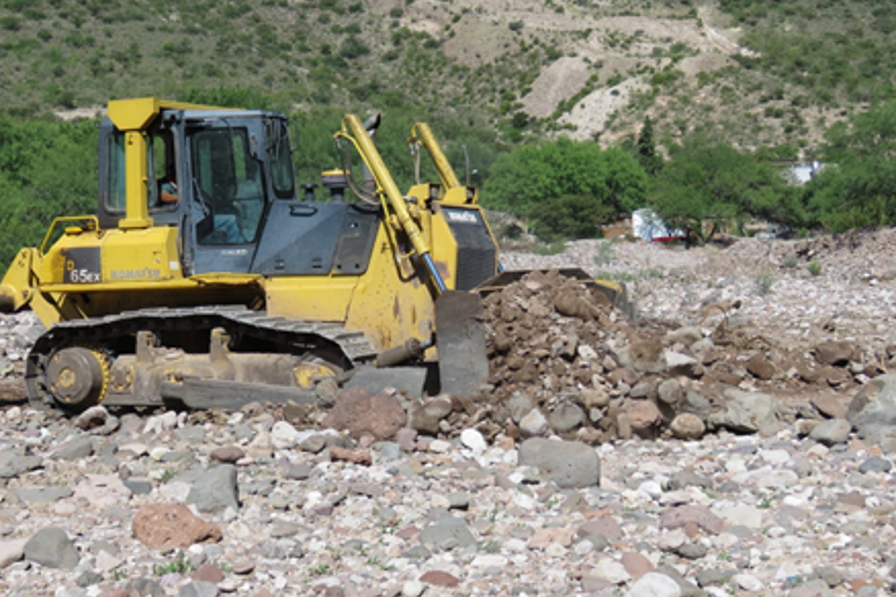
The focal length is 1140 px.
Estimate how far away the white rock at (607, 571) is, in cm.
537.9
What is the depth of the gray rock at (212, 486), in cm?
667.6
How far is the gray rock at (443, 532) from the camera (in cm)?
599.2
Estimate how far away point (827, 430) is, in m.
7.648
